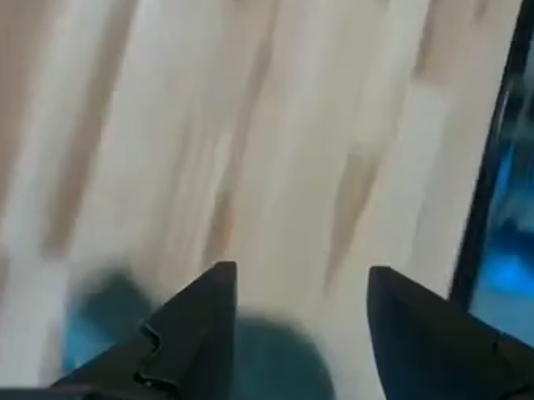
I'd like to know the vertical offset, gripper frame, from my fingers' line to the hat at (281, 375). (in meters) The up/down move of the end effector in its own frame that lines it up with the hat at (281, 375) is 0.190 metres down.
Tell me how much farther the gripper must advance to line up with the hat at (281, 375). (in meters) Along the tool axis, the hat at (281, 375) sits beyond the tool tip by 0.210 metres.
